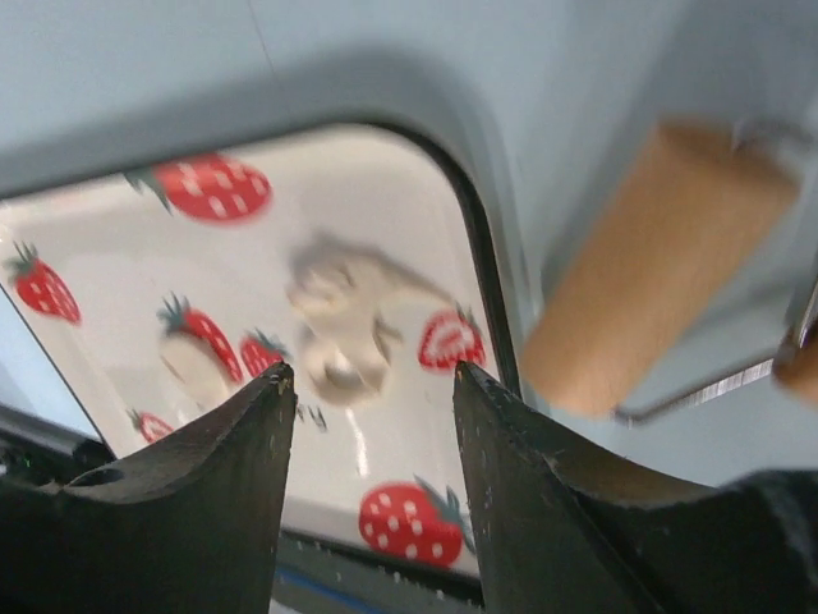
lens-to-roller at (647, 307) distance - 6.3 in.
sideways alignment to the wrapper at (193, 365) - Left by 4.4 in.
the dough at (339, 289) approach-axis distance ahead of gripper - 3.4 in.
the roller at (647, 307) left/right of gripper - Right.
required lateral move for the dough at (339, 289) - Left.
